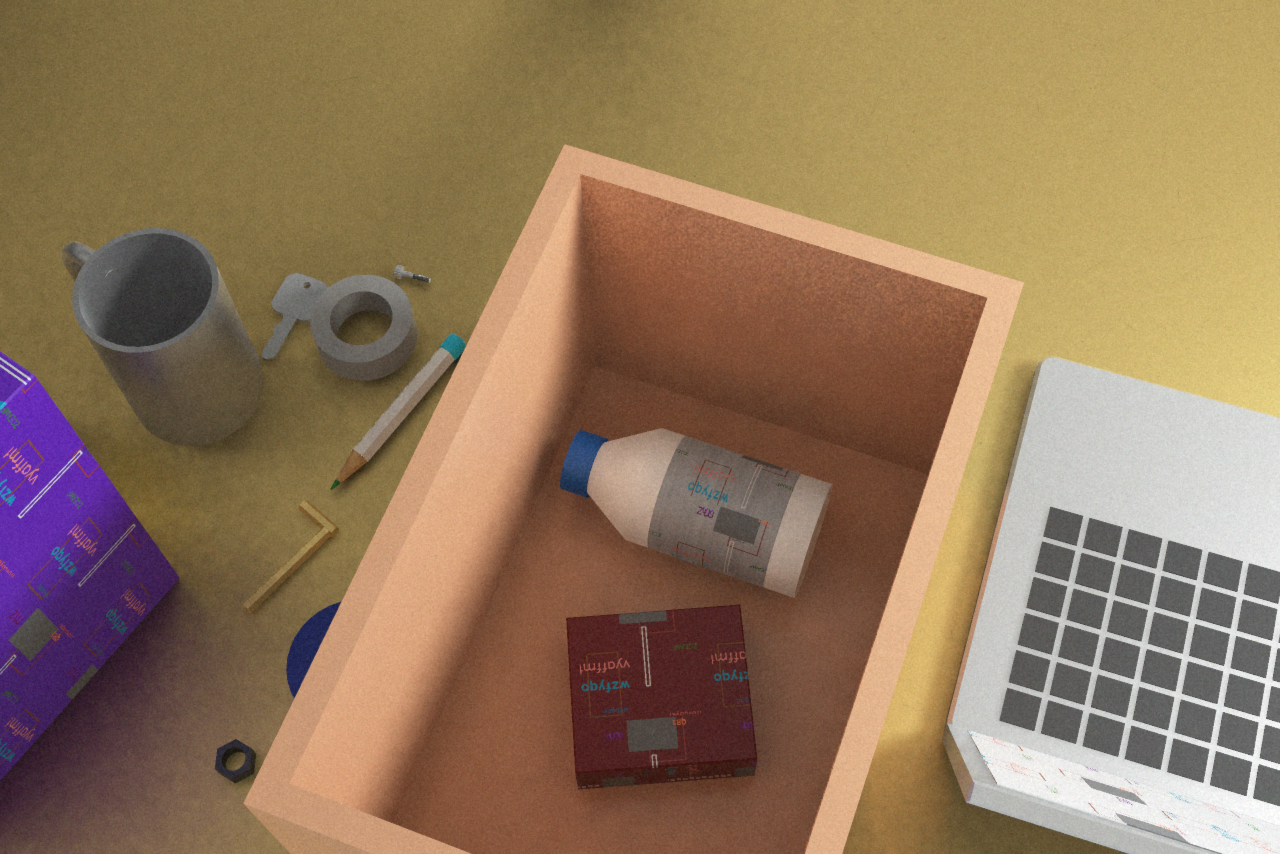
What depth does the camera see the nut at (230, 750) at? 74.6 centimeters
Tell me the distance from the viewpoint to the pencil at (401, 406). 82.0 centimeters
depth from camera for the bottle at (703, 503) 74.2 centimeters
How far off is the key at (292, 308) from whoever took this picture? 85.5 centimeters
